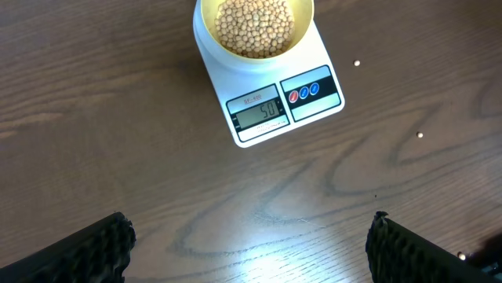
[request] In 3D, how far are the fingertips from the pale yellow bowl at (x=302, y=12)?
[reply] 26.9 cm
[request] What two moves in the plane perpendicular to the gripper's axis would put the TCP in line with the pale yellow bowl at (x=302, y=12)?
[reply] 5.6 cm right, then 7.7 cm up
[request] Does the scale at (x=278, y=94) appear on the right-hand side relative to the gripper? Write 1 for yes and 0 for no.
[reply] 1
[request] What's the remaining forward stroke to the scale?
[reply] 24.3 cm
